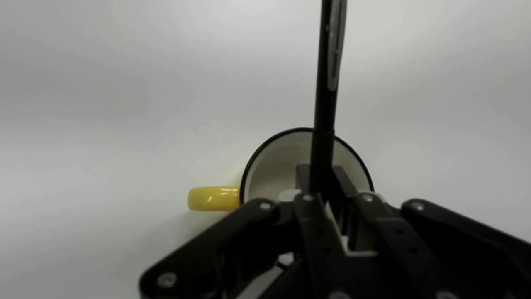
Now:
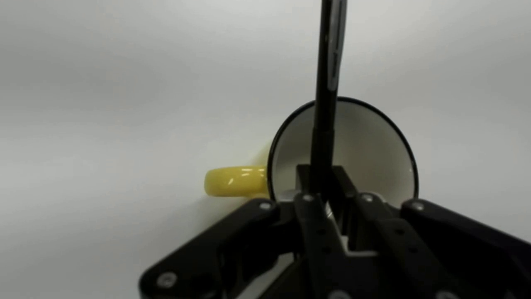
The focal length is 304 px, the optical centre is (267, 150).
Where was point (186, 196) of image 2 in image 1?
[171, 209]
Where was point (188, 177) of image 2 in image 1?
[174, 192]
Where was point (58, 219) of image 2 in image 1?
[53, 228]
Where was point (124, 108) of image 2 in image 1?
[118, 127]
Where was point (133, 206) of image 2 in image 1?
[123, 218]
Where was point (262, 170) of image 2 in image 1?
[236, 190]
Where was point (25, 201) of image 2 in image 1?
[24, 211]
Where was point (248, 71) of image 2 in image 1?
[233, 95]
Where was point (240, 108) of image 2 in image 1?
[225, 129]
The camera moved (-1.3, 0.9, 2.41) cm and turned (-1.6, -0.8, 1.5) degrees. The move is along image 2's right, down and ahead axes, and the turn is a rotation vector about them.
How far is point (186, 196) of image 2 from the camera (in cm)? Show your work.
In image 1: (171, 209)
Lens distortion: small
Corrected for the turn = (171, 209) rotated by (1.6, 0.8, -1.5) degrees = (178, 202)
Parallax in x = 178 - 186 = -8 px, too small to triangulate
Estimated depth ≈ 22.9 cm
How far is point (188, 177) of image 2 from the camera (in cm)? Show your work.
In image 1: (174, 192)
Lens distortion: small
Corrected for the turn = (174, 192) rotated by (1.6, 0.8, -1.5) degrees = (180, 186)
Parallax in y = 186 - 177 = 9 px, too small to triangulate
Estimated depth ≈ 23.1 cm
